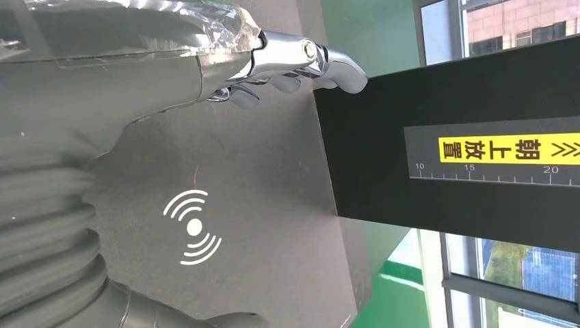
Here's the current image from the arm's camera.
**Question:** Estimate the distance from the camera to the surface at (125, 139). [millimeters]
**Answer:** 170 mm.

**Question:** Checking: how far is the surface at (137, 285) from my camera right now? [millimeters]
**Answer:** 177 mm.

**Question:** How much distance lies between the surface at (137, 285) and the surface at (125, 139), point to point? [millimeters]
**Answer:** 88 mm.

